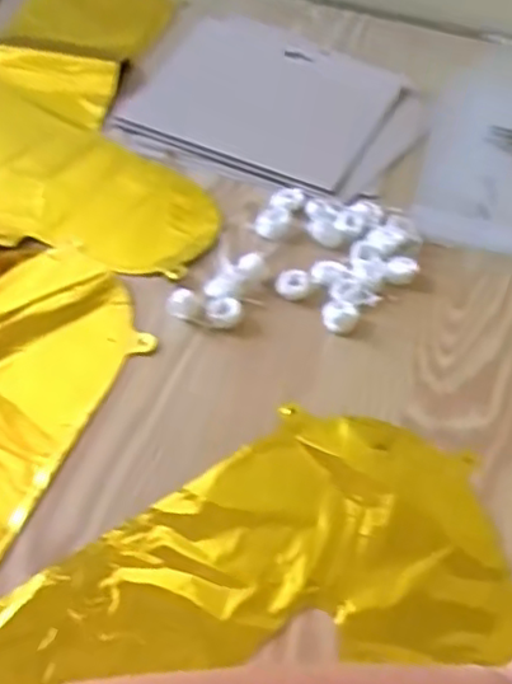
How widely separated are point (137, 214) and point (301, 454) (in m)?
0.244

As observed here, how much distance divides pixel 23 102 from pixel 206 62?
0.167 metres

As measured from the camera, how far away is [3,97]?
66.7 centimetres

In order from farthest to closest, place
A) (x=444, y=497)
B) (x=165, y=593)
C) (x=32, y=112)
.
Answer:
(x=32, y=112), (x=444, y=497), (x=165, y=593)

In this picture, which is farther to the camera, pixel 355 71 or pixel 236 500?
pixel 355 71

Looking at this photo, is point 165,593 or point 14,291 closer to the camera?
point 165,593

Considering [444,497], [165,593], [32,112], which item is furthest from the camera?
[32,112]

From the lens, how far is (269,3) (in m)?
0.802

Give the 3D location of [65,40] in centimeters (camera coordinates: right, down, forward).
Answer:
(-17.9, -28.0, 73.6)

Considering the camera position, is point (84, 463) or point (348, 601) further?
point (84, 463)

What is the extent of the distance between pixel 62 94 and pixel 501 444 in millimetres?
467

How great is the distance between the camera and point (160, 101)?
26.61 inches

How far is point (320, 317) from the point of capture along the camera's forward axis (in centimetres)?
52.1

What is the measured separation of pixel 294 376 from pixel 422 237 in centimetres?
16.5

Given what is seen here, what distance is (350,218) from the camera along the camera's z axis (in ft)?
1.909

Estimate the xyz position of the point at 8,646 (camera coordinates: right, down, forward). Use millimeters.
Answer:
(-122, 150, 359)

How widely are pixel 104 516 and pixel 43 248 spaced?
0.220m

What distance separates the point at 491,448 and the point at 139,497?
21.2 cm

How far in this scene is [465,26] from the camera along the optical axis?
29.67 inches

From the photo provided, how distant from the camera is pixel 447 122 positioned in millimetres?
670

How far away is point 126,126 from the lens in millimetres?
658

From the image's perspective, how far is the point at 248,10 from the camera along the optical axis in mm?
791

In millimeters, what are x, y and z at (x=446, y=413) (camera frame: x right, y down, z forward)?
(118, 45, 481)
